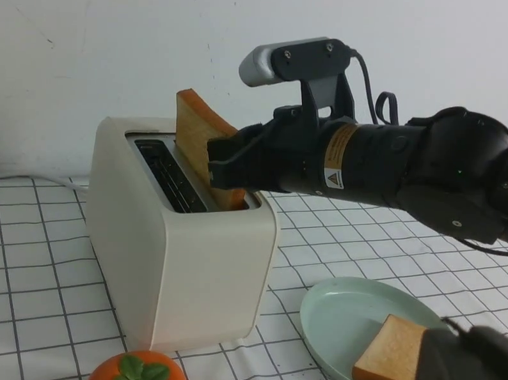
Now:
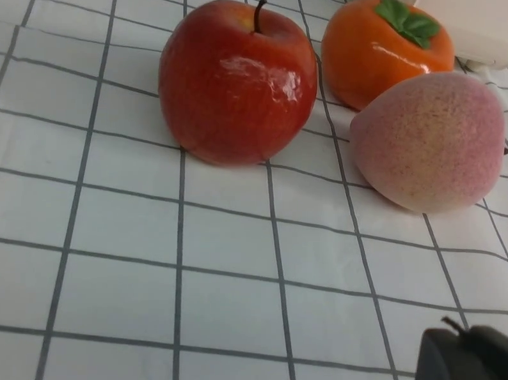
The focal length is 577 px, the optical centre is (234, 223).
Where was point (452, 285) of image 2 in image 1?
out of view
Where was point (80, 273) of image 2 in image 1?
out of view
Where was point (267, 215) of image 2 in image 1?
out of view
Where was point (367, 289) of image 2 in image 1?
out of view
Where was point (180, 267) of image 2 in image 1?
out of view
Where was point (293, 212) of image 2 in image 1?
out of view
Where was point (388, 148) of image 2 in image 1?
out of view
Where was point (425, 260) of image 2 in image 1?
out of view
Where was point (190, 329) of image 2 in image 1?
out of view
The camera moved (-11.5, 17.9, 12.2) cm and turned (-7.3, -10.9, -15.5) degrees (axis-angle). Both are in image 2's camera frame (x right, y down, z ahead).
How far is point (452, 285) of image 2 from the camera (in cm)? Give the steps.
In image 1: out of view, so can't triangulate
Estimated depth ≈ 28.6 cm
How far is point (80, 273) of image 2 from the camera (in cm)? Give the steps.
In image 1: out of view, so can't triangulate
Estimated depth ≈ 22.3 cm
